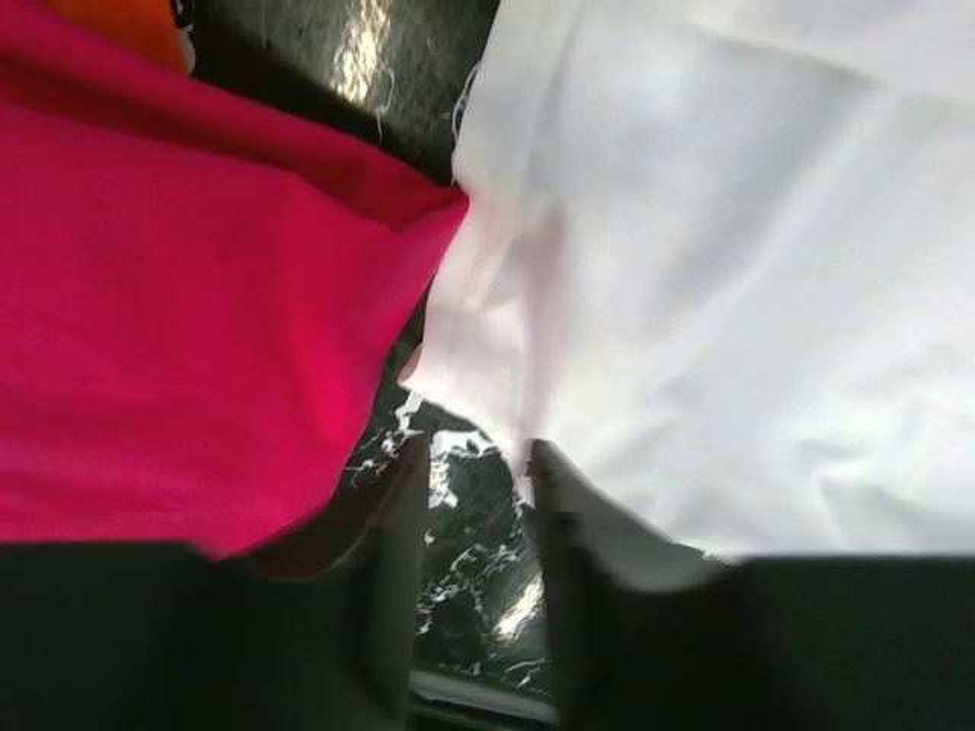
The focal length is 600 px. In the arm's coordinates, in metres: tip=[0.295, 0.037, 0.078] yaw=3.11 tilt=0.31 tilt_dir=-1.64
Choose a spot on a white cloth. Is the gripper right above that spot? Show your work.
White cloth: pixel (706, 282)
Spot straight below the gripper: (482, 321)
Offset right in the image ≈ 0.073 m
Offset up in the image ≈ 0.017 m
Image right, in the arm's axes = (cos(yaw), sin(yaw)) = (cos(3.11), sin(3.11)) = (-1.000, 0.032)
Image up, in the arm's axes = (-sin(yaw), cos(yaw)) = (-0.032, -1.000)
Move = offset right × image right + offset up × image up = 0.073 × (-1.000, 0.032) + 0.017 × (-0.032, -1.000) = (-0.074, -0.015) m
Goal = tip + move = (0.295, 0.037) + (-0.074, -0.015) = (0.221, 0.022) m
Length of the move = √((-0.074)² + (-0.015)²) = 0.076 m
Lined up (within 0.02 m)? 0.076 ≥ 0.02, so no
